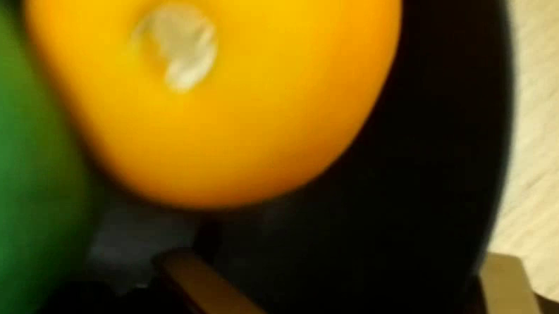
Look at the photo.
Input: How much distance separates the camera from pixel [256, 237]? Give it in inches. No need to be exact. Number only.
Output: 6
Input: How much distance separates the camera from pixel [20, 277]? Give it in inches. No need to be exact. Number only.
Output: 4
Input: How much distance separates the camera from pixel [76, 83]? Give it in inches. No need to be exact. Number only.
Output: 4
